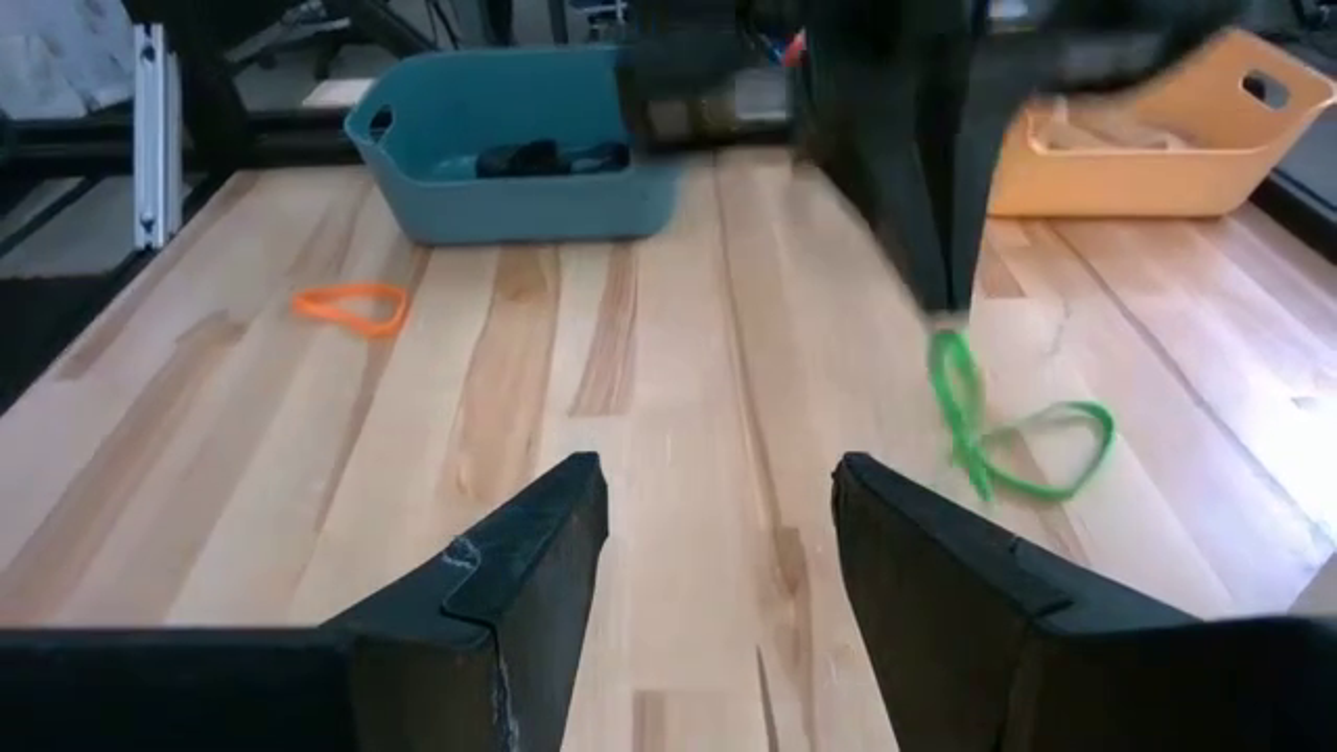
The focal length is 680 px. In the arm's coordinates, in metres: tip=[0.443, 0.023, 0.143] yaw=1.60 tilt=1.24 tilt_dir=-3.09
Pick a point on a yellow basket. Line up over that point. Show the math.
Yellow basket: at (1195, 180)
Going straight down, the gripper lands: below the image
Offset right in the image: about 0.302 m
Offset up in the image: about 0.313 m
Image right, in the arm's axes = (cos(yaw), sin(yaw)) = (cos(1.60), sin(1.60)) = (-0.029, 1.000)
Image up, in the arm's axes = (-sin(yaw), cos(yaw)) = (-1.000, -0.029)
Move = offset right * image right + offset up * image up = 0.302 * (-0.029, 1.000) + 0.313 * (-1.000, -0.029) = (-0.322, 0.293) m
Goal = tip + move = (0.443, 0.023) + (-0.322, 0.293) = (0.121, 0.316) m
Distance to move = sqrt((-0.322)^2 + 0.293^2) = 0.435 m
Already lined up (within 0.02 m)? 0.435 >= 0.02, so no
